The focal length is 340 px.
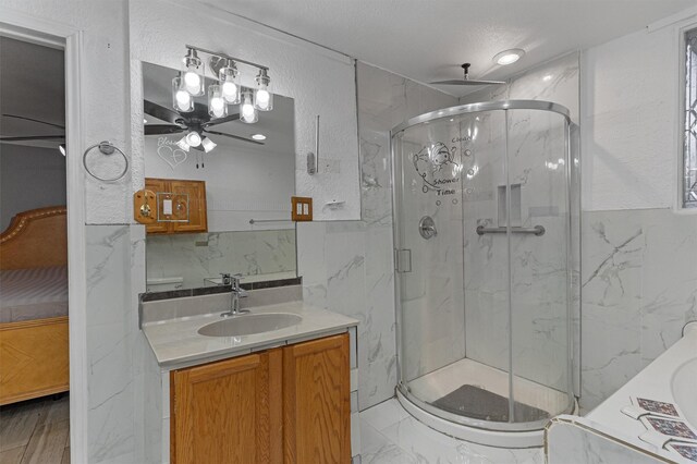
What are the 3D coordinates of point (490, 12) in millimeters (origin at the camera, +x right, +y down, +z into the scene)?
(748, -1156, 1801)

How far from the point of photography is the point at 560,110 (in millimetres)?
2123

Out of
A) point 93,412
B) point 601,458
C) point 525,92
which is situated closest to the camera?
point 601,458

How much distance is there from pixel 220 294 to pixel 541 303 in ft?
6.54

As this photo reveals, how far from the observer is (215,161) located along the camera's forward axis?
1.77 m

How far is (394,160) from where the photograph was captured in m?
2.49

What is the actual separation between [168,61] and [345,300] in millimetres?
1634

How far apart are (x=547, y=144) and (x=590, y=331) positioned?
1229 mm

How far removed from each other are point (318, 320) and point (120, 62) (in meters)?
1.50

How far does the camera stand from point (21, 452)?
1811mm

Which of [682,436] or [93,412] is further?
[93,412]

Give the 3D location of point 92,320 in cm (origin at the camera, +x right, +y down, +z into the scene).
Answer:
(-111, 38, 148)

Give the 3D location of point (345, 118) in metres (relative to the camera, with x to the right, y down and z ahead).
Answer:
(-0.02, -0.75, 2.26)

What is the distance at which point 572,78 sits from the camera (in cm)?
224

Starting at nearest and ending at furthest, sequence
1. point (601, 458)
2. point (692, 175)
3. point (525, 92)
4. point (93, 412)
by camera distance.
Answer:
point (601, 458)
point (93, 412)
point (692, 175)
point (525, 92)

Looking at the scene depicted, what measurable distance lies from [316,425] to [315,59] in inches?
79.4

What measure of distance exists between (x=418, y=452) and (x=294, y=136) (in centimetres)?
193

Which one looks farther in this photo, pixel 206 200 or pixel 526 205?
pixel 526 205

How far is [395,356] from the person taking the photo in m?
2.53

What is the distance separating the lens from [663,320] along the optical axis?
1.89 meters

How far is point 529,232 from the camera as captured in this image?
2.26 metres

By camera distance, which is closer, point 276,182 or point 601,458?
point 601,458

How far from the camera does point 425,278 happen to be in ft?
8.21
